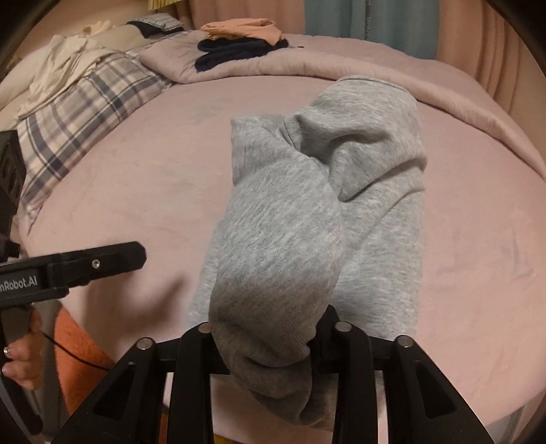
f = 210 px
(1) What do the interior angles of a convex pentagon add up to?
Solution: The interior angles of a convex pentagon add up to 540 degrees.
(2) How much distance separates the camera from the garment at column 290, row 222?
Solution: 0.094 m
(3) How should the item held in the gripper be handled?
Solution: Grip the soft fabric firmly but gently, and lay it flat on a clear surface before folding it.
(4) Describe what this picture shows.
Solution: A black gripper holds a bunched grey piece of fabric over a bed with a pink cover, with a plaid cloth and folded clothes near the edges and another black gripper at the left.
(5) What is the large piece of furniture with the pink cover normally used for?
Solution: Sleeping or resting
(6) What distance separates the garment at column 290, row 222 from point column 157, row 82?
Solution: 0.899 m
